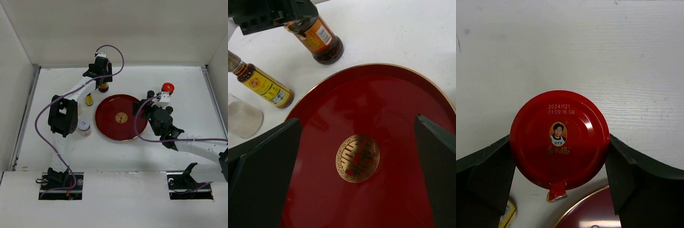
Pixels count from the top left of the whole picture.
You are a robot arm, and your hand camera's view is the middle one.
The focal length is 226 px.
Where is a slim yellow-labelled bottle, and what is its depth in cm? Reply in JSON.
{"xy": [260, 80], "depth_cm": 38.4}
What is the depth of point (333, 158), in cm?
34.1
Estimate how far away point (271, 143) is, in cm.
10.3
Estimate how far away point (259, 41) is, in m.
0.63
